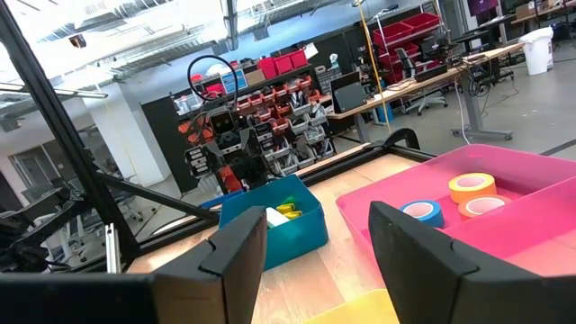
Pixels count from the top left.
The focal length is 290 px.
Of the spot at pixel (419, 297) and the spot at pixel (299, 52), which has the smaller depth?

I'd say the spot at pixel (419, 297).

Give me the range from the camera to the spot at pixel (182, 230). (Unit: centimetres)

The camera is 74.5 cm from the spot at pixel (182, 230).

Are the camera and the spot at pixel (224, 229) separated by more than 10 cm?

no

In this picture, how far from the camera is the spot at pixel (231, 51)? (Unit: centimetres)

The camera is 512.9 cm from the spot at pixel (231, 51).

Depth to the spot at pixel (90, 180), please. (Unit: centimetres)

The depth is 67.4 cm.

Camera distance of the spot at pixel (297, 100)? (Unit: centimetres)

Roughly 232.8 cm.

